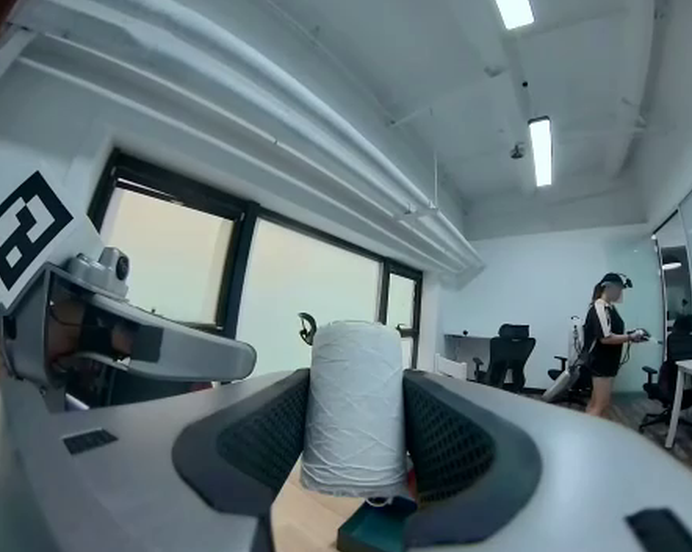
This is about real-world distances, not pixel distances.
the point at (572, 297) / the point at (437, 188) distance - 2.70 metres
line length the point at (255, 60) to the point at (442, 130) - 2.49 metres
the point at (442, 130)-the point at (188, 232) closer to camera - The point at (188, 232)
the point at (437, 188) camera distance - 3.10 metres
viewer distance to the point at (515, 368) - 2.24 metres
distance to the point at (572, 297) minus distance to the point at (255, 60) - 2.01 metres
